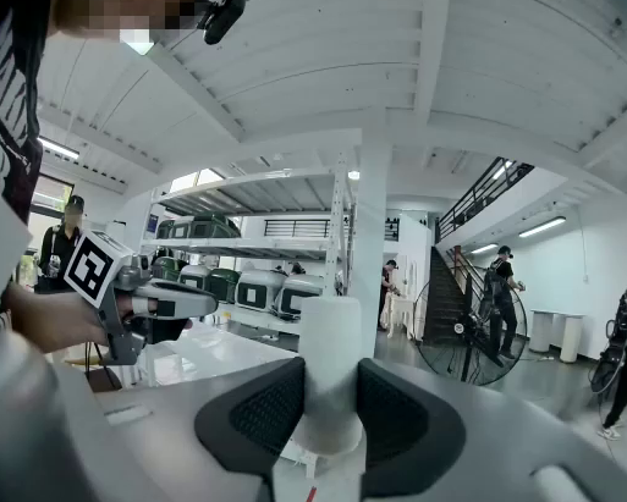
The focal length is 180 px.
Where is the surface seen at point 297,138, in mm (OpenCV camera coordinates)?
(-181, -1148, 1776)

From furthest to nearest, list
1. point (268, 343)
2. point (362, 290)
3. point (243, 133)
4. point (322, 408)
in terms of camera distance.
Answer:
point (268, 343), point (243, 133), point (362, 290), point (322, 408)

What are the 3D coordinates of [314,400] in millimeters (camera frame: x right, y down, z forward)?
(-2, 86, 88)

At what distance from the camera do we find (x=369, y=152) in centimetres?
142.1

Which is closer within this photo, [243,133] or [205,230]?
[205,230]

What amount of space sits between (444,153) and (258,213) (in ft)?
21.567

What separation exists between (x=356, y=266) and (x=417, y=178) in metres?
6.780

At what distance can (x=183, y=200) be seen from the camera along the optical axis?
158.0cm

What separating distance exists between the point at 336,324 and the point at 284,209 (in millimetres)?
1709

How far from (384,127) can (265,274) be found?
5.146 feet

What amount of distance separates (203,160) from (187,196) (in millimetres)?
1201

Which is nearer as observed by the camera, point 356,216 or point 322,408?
point 322,408

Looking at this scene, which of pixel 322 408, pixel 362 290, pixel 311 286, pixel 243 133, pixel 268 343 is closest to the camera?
pixel 322 408

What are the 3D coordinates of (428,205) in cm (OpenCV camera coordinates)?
(457.8, -193.6, 658.9)

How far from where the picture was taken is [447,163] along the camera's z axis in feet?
17.867

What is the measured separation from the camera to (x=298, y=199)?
1460 mm

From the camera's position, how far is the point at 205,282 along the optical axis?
52.61 inches

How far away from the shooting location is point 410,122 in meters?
1.388

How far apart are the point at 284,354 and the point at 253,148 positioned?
83.42 inches

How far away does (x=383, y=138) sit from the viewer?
4.638 feet

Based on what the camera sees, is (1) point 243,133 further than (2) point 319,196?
Yes

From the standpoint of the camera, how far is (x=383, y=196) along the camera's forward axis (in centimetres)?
132.4

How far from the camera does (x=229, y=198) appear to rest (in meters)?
1.516
